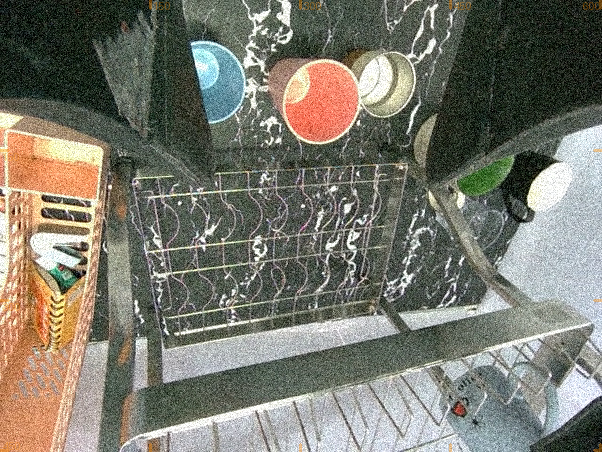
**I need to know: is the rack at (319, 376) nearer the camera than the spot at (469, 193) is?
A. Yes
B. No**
A

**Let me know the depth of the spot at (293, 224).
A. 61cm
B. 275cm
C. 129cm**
A

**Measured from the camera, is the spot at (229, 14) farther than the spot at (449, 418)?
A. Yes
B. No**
A

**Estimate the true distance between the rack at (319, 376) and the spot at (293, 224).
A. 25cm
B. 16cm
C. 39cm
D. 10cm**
C

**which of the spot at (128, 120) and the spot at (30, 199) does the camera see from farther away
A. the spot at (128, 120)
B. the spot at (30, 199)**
B

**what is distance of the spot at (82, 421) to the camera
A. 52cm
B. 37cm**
A

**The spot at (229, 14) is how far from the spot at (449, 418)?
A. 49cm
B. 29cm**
A

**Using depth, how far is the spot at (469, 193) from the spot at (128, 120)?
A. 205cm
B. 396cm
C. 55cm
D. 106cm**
C

